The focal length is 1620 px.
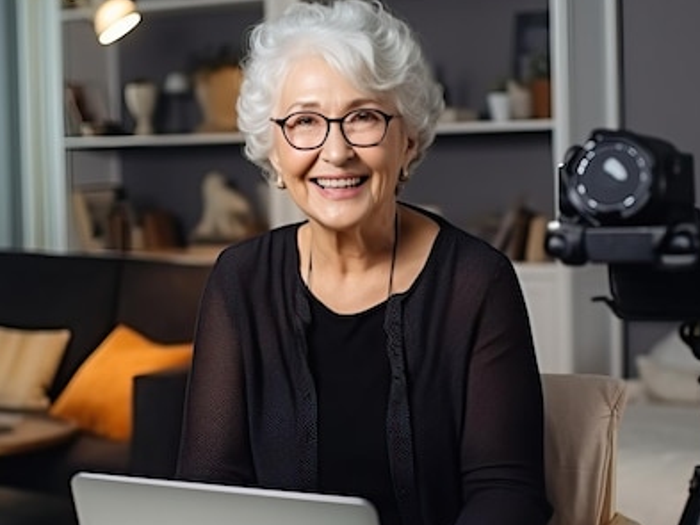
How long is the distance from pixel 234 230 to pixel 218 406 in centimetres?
319

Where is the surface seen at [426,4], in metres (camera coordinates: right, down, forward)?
(0.22, -0.74, 4.67)

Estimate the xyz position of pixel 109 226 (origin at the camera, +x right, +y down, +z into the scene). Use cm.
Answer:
(-77, -11, 517)

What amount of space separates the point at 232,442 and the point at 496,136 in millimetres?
2866

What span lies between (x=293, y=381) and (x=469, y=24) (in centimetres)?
291

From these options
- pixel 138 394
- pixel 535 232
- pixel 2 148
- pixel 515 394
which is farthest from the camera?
pixel 2 148

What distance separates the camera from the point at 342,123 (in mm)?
1757

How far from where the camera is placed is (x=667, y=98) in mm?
4062

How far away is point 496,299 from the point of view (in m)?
1.77

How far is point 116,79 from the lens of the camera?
5.35 metres

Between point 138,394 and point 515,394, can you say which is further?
point 138,394

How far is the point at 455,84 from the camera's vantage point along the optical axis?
460cm

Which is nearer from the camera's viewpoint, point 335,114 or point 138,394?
point 335,114

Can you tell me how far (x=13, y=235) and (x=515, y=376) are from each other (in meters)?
3.72

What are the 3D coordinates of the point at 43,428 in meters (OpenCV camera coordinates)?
(-0.74, 0.40, 3.86)

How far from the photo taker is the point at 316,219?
1779 mm

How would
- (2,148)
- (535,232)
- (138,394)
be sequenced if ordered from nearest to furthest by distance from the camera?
1. (138,394)
2. (535,232)
3. (2,148)

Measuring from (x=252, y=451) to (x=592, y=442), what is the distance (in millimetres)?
393

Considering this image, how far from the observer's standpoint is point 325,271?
1861 millimetres

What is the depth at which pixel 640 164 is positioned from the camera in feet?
4.36

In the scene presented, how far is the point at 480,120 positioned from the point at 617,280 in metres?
3.11

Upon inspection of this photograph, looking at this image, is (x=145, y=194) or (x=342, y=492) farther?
(x=145, y=194)

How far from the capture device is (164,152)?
5.36 m
